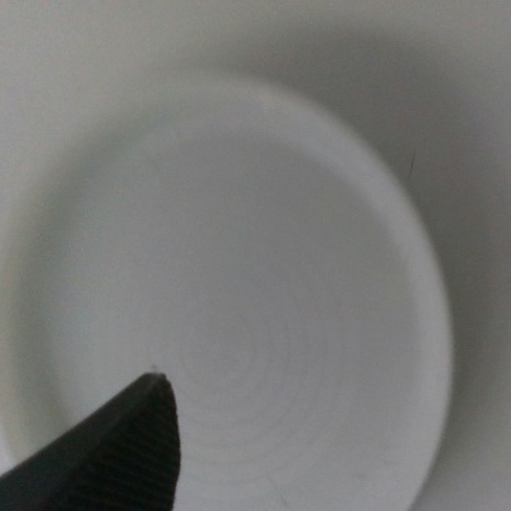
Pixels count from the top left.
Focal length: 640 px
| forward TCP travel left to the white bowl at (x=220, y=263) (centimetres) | 13.7 |
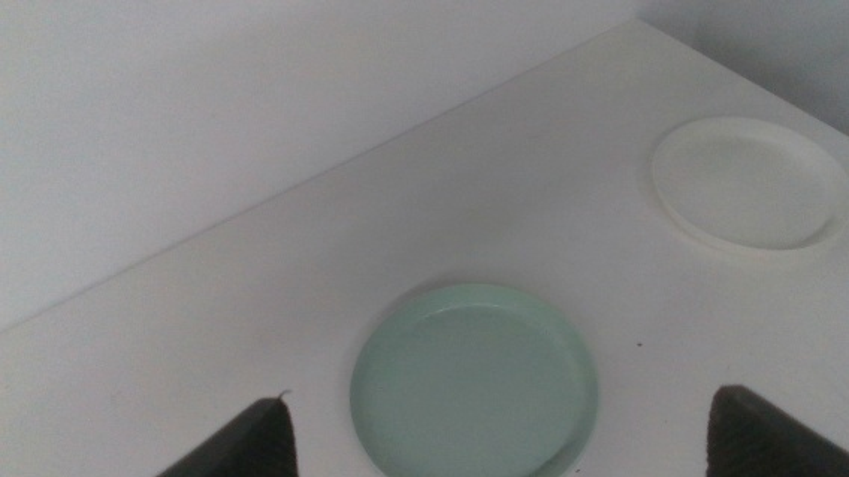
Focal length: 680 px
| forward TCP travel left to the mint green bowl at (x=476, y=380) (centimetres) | 37.3 |
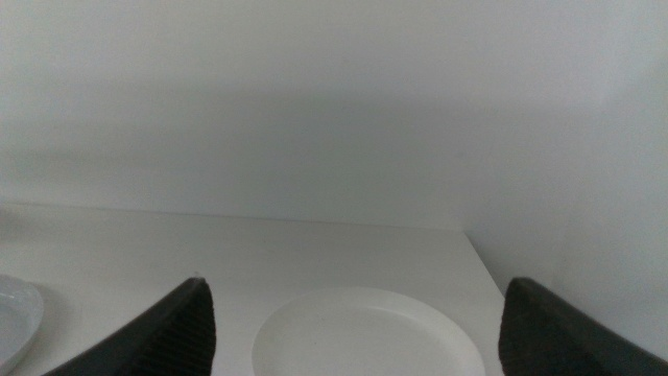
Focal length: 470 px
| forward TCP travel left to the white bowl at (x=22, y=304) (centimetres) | 25.7 |
